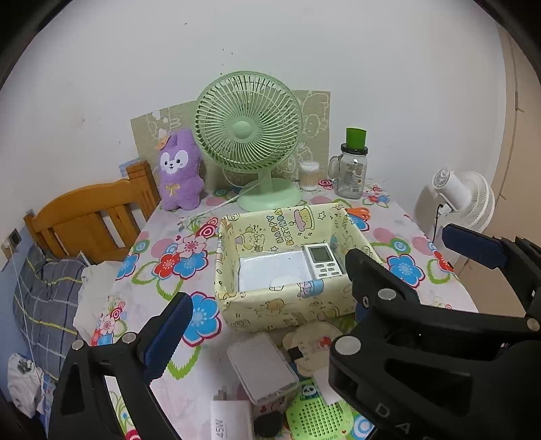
Input: Checking: how far is the white remote control located at x=321, y=261 from my camera right now? Roughly is fine.
Output: 33 cm
Input: What's the depth of the flat white packet located at x=271, y=271 in this frame? Roughly is fine.
Output: 35 cm
Input: Camera distance of the purple plush toy located at x=179, y=169? Roughly is fine.
Output: 49 cm
Input: What is the direct line distance between the cotton-swab tub located at x=308, y=174 and the purple plush toy located at x=179, y=169? Roughly is fine.
Output: 35 cm
Input: If you measured straight from the green fan located at x=247, y=135 to the flat white packet located at x=271, y=271 with a ruler, what would you get? Roughly is fine.
Output: 24 cm
Input: How far does the yellow cartoon-print box located at x=271, y=311 lie from the point of view of this shot? Roughly is fine.
Output: 23 cm
Input: Please identify which of the green fan located at x=247, y=135 and the spot at x=236, y=70 is nearest the camera.
Output: the green fan located at x=247, y=135
Input: Depth estimate for the spot at x=133, y=274, please. Roughly is fine.
Output: 36 cm
